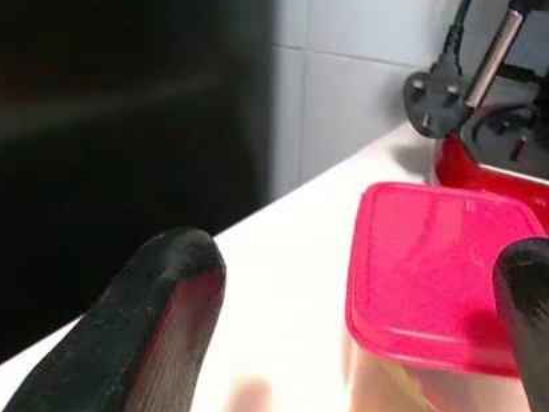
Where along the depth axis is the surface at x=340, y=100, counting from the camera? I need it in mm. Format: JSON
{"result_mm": 607}
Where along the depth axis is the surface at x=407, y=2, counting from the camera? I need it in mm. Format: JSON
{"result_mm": 521}
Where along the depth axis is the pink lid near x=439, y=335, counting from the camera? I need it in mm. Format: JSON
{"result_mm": 131}
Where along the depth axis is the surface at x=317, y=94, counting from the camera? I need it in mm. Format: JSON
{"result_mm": 622}
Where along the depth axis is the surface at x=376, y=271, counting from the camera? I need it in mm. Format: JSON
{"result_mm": 157}
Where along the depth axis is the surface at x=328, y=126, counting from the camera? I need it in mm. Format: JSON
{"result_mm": 629}
